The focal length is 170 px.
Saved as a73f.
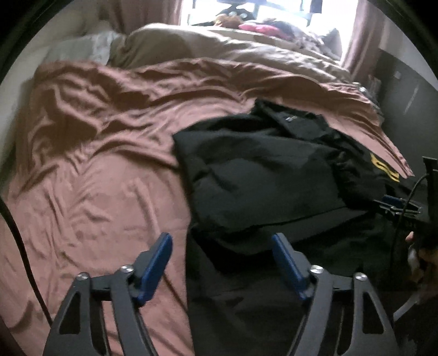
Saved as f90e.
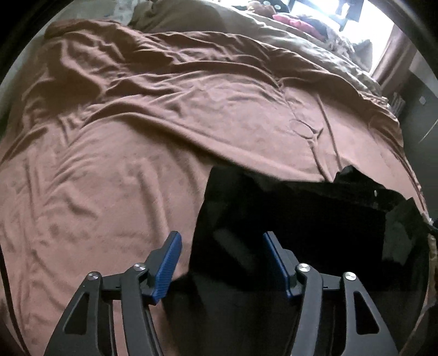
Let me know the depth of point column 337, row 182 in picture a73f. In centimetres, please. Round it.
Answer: 27cm
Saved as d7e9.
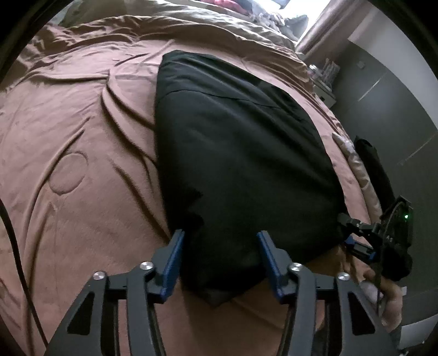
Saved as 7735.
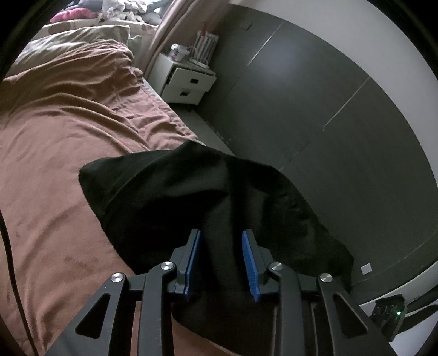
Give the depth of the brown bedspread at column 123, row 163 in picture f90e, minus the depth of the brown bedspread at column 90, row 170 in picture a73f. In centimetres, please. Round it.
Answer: -9cm
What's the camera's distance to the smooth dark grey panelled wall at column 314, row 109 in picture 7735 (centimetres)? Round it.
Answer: 79cm
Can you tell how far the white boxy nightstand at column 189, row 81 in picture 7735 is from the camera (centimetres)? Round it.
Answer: 100cm
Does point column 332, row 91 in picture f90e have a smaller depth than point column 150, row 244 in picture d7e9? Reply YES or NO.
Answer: NO
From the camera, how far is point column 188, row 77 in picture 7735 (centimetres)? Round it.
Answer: 96cm
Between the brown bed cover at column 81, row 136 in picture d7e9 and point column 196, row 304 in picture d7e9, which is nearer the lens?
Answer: Point column 196, row 304 in picture d7e9
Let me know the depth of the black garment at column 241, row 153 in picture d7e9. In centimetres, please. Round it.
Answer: 16cm
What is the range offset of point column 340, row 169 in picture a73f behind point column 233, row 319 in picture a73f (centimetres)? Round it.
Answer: 14cm
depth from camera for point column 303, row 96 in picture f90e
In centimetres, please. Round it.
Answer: 36cm
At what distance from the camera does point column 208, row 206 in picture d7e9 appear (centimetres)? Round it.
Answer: 12cm
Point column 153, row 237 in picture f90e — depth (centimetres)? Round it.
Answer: 14cm
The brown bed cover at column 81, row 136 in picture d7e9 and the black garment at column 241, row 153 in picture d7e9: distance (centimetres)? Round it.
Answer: 20cm
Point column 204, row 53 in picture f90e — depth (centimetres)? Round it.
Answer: 33cm
